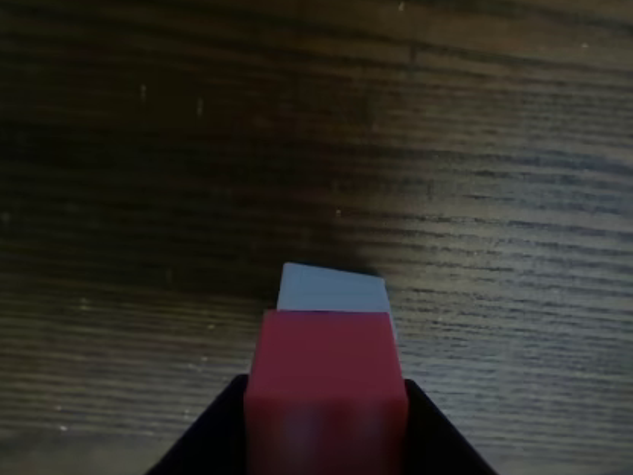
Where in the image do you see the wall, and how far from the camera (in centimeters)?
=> not visible
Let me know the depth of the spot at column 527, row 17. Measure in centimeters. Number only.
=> 10.6
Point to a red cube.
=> column 326, row 373
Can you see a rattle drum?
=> no
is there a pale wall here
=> no
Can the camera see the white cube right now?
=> yes
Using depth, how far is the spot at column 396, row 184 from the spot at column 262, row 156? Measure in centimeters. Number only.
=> 3.3
